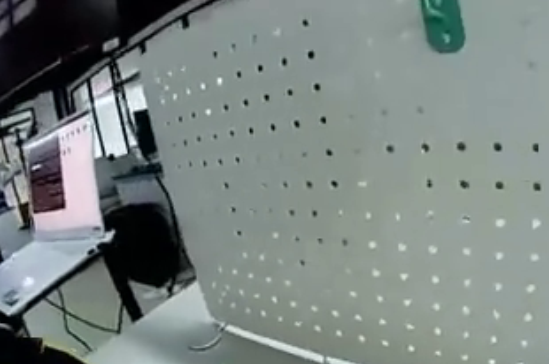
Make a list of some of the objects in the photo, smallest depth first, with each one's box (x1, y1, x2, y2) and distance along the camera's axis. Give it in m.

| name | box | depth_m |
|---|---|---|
| black chair | [104, 203, 184, 322] | 2.490 |
| black monitor | [133, 110, 156, 159] | 2.656 |

